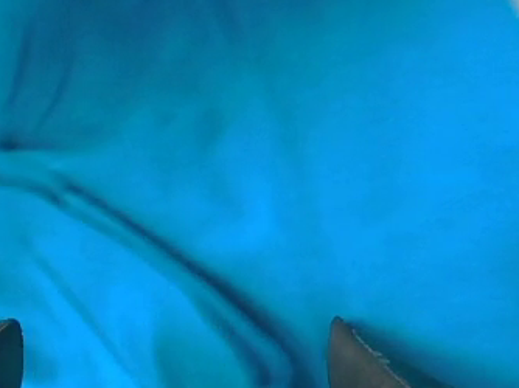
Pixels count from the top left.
The blue cloth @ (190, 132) lies roughly 0.061m from the fingertips.
